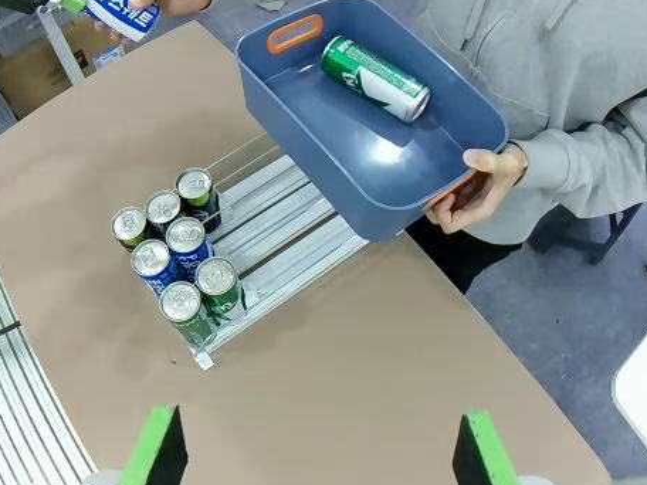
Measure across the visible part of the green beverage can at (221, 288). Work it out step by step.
True span ≈ 4.8 cm
Endpoints: (204, 297), (238, 281)
Span in pixels = √((238 − 204)² + (297 − 281)²) = 38 px
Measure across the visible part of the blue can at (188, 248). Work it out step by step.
True span ≈ 4.7 cm
Endpoints: (173, 256), (206, 239)
Span in pixels = √((206 − 173)² + (256 − 239)²) = 37 px
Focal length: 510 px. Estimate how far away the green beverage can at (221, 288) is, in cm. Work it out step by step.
Depth = focal length × true span / span in pixels = 510 × 4.8 / 38 = 64.4 cm
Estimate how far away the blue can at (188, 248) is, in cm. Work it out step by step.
Depth = focal length × true span / span in pixels = 510 × 4.7 / 37 = 64.8 cm
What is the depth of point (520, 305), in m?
1.721
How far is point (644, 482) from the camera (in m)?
0.869
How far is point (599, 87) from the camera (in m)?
0.495
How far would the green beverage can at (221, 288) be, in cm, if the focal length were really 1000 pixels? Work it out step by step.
Depth = focal length × true span / span in pixels = 1000 × 4.8 / 38 = 126.3 cm
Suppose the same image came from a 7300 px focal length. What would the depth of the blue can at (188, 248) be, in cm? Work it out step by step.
Depth = focal length × true span / span in pixels = 7300 × 4.7 / 37 = 927.3 cm
